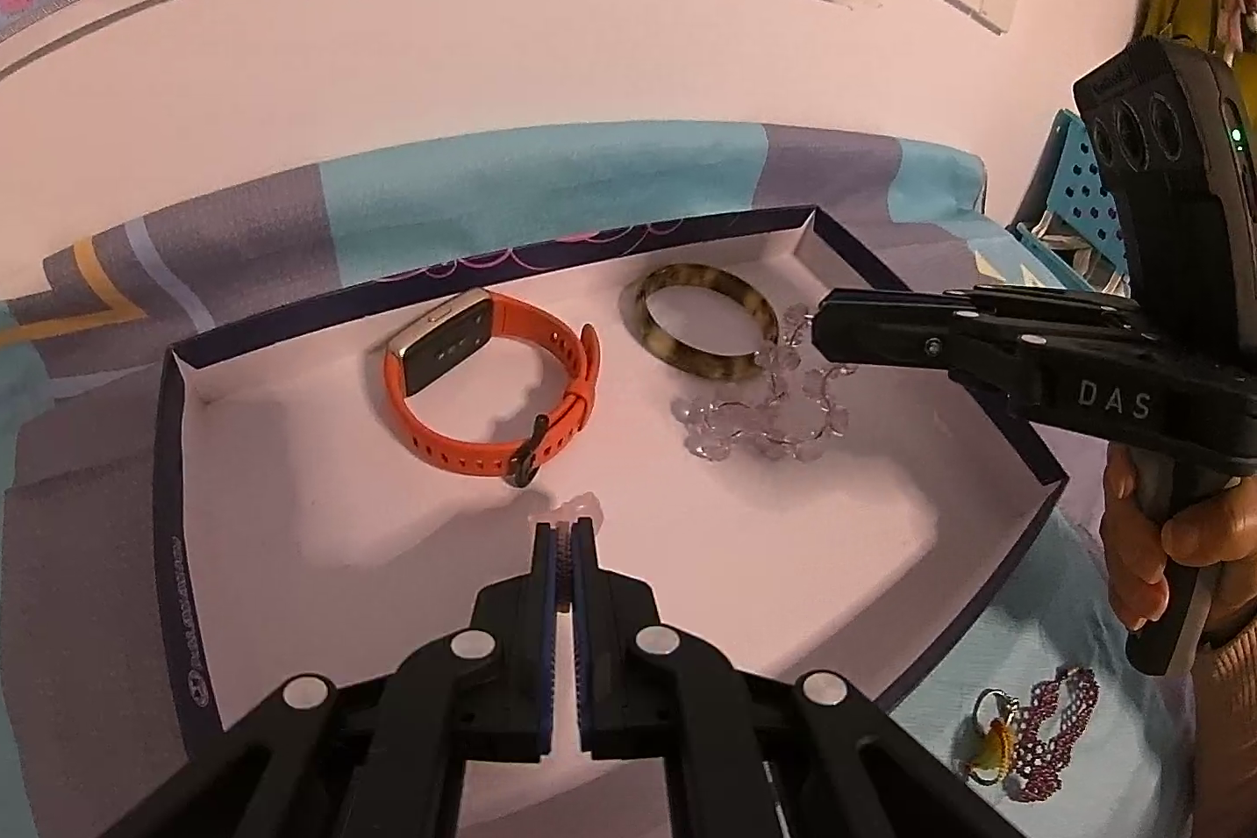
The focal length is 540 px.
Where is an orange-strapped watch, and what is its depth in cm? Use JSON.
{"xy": [460, 324], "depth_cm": 17.7}
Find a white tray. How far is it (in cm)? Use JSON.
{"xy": [333, 550], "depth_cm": 14.2}
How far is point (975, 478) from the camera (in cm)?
18.2
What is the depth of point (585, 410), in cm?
16.7
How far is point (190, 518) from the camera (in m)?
0.127
